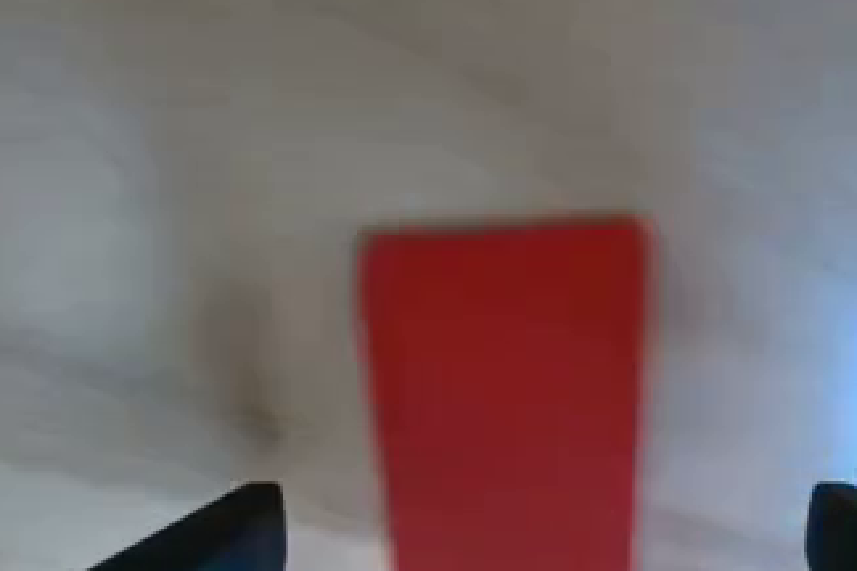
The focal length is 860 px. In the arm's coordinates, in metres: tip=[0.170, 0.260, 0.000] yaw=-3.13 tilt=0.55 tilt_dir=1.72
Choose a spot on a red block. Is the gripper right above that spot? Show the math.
Red block: at (506, 453)
Where the gripper would land: (553, 445)
Error right in the picture: about -0.007 m
Error up in the picture: about -0.001 m
Picture right, in the arm's axes = (cos(yaw), sin(yaw)) = (cos(-3.13), sin(-3.13)) = (-1.000, -0.012)
Picture up, in the arm's axes = (-sin(yaw), cos(yaw)) = (0.012, -1.000)
Move = error right * picture right + error up * picture up = -0.007 * (-1.000, -0.012) + (-0.001) * (0.012, -1.000) = (0.007, 0.001) m
Target = tip + move = (0.170, 0.260) + (0.007, 0.001) = (0.177, 0.261) m
Distance to move = sqrt(0.007^2 + 0.001^2) = 0.007 m
Lined up (within 0.02 m)? 0.007 < 0.02, so yes
